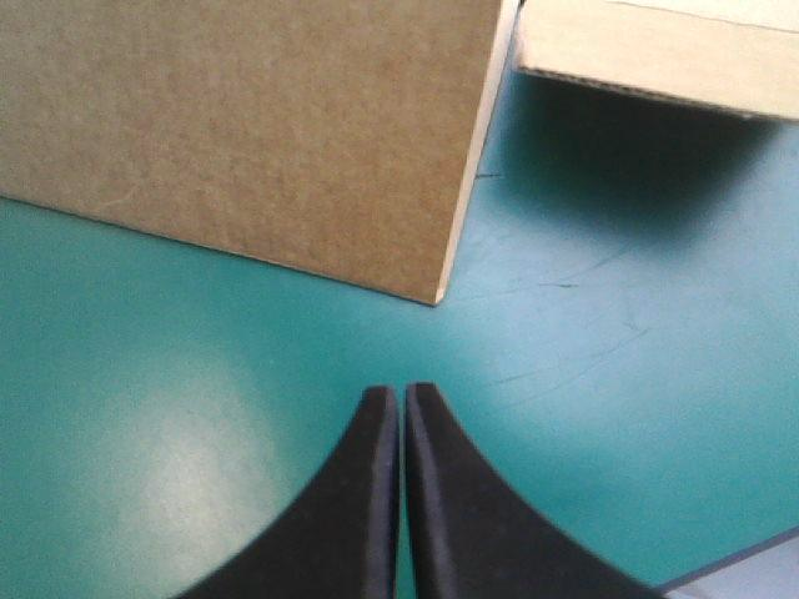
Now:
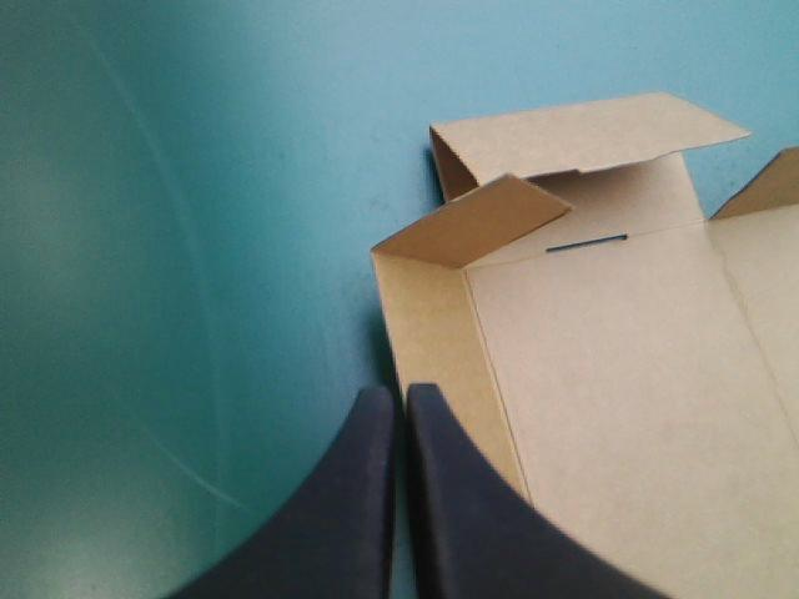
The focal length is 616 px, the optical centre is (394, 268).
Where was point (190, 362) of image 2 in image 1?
out of view
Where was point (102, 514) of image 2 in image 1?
out of view
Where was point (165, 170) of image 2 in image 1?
out of view
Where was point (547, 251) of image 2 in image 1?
out of view
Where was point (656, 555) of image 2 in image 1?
out of view
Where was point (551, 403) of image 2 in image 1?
out of view
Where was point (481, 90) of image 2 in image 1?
out of view
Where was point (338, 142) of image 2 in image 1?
out of view
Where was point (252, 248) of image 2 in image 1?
out of view
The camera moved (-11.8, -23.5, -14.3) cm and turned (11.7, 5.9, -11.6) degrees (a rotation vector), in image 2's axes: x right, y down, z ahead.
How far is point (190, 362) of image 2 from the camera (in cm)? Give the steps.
Same point in image 1: out of view, so can't triangulate
Depth by eye: about 38.1 cm
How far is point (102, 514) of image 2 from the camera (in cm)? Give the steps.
Same point in image 1: out of view, so can't triangulate
Depth by eye: about 35.0 cm
